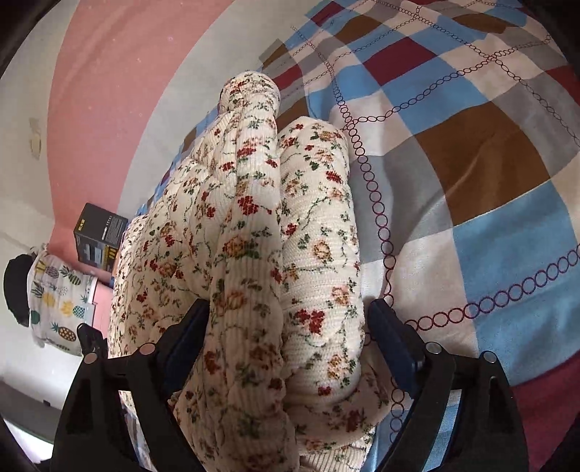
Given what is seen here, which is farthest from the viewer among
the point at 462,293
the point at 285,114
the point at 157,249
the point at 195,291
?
the point at 285,114

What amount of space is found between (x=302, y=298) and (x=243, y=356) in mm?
30

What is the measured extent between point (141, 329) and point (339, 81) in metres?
0.289

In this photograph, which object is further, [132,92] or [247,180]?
[132,92]

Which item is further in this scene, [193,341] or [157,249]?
[157,249]

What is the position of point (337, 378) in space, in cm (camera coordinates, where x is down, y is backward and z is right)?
(4.8, -6.8, 1.8)

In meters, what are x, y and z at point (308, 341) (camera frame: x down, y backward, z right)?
(0.035, -0.074, 0.007)

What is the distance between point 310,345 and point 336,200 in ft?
0.208

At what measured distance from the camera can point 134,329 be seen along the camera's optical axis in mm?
117

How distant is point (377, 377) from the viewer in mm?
85

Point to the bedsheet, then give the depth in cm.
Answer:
(471,163), 8.5 cm

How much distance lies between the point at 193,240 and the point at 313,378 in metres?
0.087

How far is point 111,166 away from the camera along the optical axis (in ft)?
2.027

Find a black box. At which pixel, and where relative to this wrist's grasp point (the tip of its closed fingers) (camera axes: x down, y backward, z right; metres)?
(100, 236), offset (-0.069, -0.637, -0.878)

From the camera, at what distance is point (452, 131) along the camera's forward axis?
0.316 ft

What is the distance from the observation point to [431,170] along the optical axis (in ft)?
0.338

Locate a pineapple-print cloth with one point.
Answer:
(58, 294)

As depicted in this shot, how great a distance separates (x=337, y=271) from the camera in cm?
8.6

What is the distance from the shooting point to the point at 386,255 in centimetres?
10.8

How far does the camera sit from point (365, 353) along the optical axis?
9.3 cm
